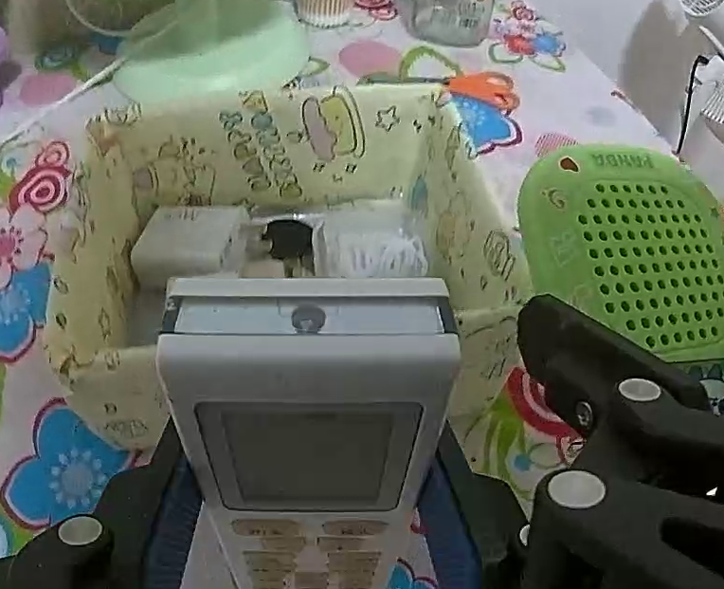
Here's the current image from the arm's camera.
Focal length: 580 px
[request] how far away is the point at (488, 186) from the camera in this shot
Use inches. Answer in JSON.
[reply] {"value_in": 10.3}
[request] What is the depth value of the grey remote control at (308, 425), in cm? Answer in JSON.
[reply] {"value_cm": 9.1}
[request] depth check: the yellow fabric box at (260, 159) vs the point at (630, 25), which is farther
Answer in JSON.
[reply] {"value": "point at (630, 25)"}
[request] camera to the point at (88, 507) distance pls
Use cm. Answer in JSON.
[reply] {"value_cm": 25.5}
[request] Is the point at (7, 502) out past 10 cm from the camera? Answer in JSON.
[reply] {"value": true}
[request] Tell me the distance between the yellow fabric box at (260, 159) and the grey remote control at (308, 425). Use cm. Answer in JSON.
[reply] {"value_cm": 25.1}
